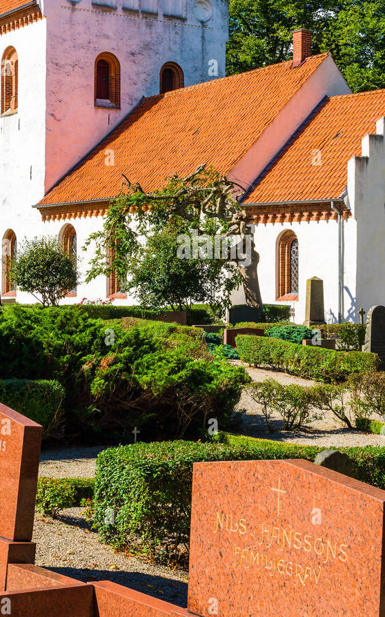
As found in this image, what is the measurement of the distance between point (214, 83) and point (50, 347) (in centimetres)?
2214

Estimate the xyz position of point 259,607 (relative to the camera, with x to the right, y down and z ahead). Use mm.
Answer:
(328, 1453, 4656)

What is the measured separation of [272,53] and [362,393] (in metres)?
30.2

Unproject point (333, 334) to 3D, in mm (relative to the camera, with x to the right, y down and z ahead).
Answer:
(3183, 583, 21382)

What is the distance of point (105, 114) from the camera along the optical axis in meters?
34.9

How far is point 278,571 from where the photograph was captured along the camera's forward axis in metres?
4.56

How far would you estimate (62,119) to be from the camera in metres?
33.9

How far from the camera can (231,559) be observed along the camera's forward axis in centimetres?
481

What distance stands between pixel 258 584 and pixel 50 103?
3071 cm

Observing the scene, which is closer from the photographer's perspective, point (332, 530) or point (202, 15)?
point (332, 530)

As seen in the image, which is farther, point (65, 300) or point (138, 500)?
point (65, 300)

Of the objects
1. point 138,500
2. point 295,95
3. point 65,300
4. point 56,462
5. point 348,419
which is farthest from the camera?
point 65,300

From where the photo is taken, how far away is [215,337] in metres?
21.2

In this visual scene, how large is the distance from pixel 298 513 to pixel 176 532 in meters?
3.11

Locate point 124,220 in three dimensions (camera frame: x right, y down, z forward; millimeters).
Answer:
(-1943, -2516, 27144)

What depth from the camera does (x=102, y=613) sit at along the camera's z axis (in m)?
5.56

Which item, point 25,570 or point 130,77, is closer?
point 25,570

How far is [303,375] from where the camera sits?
17.5 m

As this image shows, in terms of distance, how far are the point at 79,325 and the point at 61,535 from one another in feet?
17.0

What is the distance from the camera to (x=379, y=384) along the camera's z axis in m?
13.4

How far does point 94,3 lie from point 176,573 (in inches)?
1175

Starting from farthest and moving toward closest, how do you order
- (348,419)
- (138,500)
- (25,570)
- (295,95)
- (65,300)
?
1. (65,300)
2. (295,95)
3. (348,419)
4. (138,500)
5. (25,570)

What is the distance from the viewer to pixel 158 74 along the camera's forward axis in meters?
35.6
